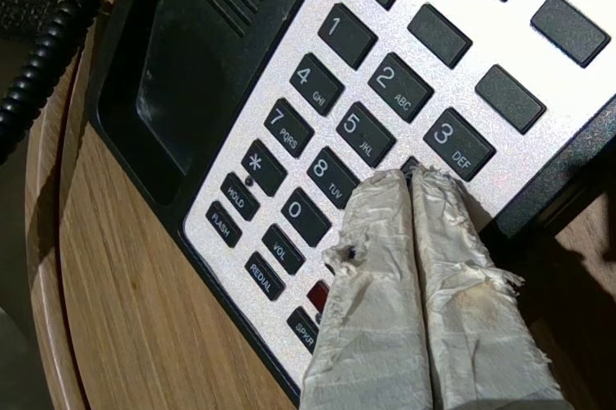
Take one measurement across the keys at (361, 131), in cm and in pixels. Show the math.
Actual span ≈ 1.5 cm
Edges: (345, 115), (385, 155)
Span in the image = √((385 − 345)² + (155 − 115)²) = 57 px
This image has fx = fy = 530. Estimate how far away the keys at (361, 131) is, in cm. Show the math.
Depth = focal length × actual span / span in the image = 530 × 1.5 / 57 = 13.9 cm
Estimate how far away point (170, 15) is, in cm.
17.3
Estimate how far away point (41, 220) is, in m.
0.268
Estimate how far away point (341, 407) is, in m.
0.072
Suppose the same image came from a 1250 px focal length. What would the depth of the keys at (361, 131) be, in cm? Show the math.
Depth = focal length × actual span / span in the image = 1250 × 1.5 / 57 = 32.9 cm
